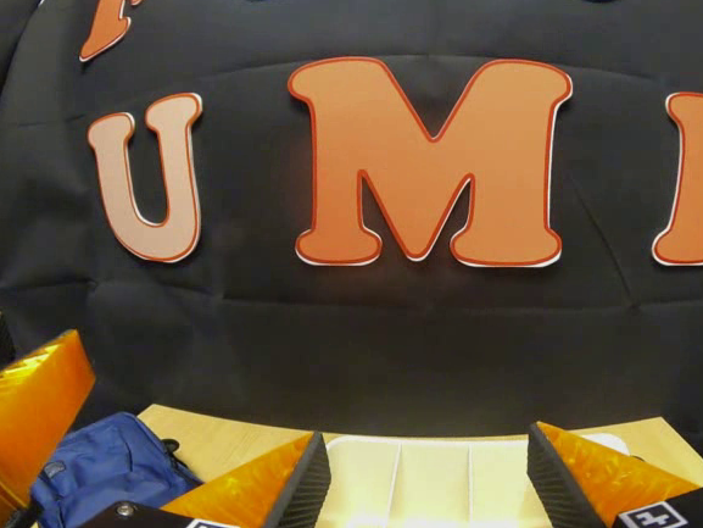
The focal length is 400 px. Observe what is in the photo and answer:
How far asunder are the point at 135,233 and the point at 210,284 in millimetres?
178

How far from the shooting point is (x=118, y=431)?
0.485 meters

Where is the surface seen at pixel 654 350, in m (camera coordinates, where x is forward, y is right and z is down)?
(0.487, 0.497, 0.165)

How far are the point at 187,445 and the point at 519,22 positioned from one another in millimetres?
936

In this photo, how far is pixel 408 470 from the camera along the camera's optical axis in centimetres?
39.1

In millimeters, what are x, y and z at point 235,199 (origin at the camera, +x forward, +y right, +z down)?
(532, -166, -103)

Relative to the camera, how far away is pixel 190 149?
51.8cm

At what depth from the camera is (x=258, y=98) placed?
474 mm

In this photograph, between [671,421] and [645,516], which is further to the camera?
[671,421]

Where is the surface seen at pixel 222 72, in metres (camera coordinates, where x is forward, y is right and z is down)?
(0.474, -0.195, -0.306)

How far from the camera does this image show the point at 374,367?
1.940ft

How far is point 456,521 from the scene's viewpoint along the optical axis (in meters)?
0.386

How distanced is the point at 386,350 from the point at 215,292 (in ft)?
0.954

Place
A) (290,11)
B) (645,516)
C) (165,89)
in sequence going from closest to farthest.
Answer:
(645,516) < (290,11) < (165,89)

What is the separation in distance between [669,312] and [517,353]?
268mm

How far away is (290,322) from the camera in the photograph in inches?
23.18

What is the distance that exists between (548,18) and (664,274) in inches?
17.57

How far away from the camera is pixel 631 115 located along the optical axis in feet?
1.217

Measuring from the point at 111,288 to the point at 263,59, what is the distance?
1.761ft

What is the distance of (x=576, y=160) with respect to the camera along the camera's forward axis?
0.413m

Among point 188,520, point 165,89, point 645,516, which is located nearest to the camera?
point 645,516

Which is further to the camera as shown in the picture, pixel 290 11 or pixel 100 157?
pixel 100 157
